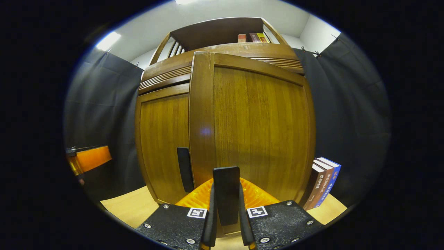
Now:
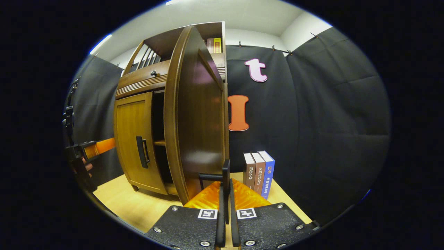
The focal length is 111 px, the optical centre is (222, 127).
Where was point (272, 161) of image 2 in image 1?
[338, 166]
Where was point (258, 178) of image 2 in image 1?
[323, 186]
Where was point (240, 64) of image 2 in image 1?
hidden
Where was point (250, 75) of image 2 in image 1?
hidden
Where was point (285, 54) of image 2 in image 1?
[315, 55]
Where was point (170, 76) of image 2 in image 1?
moved
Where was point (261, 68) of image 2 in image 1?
hidden
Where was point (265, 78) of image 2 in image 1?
hidden
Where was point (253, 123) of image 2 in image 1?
hidden
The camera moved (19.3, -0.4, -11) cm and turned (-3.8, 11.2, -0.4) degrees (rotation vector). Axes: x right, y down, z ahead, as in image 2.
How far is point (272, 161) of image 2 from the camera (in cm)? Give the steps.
In image 1: (338, 166)
Lens distortion: too large to triangulate
Depth ≈ 42.9 cm
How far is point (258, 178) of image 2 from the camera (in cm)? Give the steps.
In image 1: (323, 186)
Lens distortion: too large to triangulate
Depth ≈ 44.3 cm
